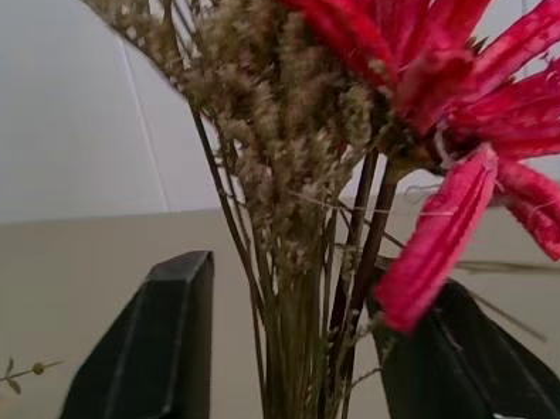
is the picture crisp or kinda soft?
a bit soft and grainy
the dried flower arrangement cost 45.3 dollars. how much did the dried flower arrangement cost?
it cost 45.3 dollars.
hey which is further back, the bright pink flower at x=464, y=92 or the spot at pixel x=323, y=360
The spot at pixel x=323, y=360.
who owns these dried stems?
i can't tell who owns them from the photo.
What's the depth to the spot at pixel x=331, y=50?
Around 81mm.
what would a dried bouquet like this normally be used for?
decorating a room
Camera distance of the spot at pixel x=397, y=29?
Around 81mm.
